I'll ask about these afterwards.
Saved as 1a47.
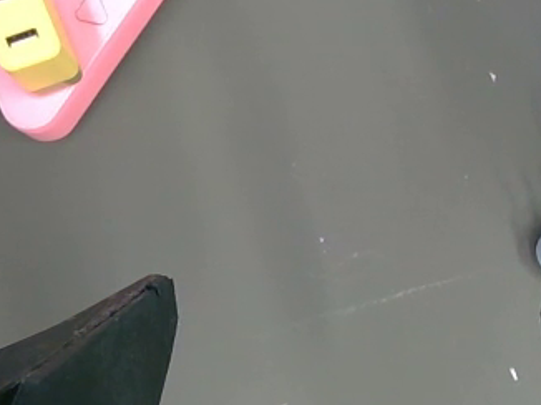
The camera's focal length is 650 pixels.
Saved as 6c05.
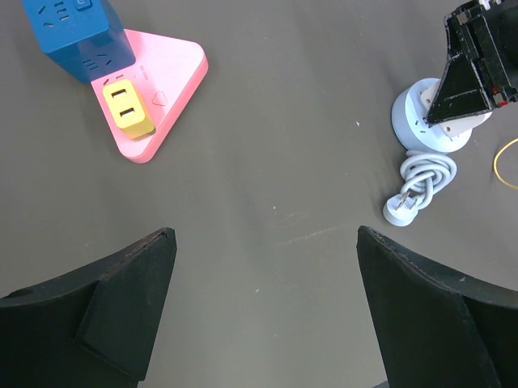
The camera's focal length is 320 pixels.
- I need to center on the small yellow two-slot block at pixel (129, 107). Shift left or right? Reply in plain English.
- That's left.
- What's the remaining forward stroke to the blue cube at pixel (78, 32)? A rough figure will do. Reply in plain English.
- The blue cube at pixel (78, 32): 182 mm.
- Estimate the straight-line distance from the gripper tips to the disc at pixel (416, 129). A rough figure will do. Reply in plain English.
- It's 315 mm.
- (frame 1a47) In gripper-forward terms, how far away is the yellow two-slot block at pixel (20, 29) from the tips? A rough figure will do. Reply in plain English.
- It's 140 mm.
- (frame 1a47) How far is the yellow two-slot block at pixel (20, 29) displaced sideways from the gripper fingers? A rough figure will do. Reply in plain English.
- It comes to 137 mm to the left.
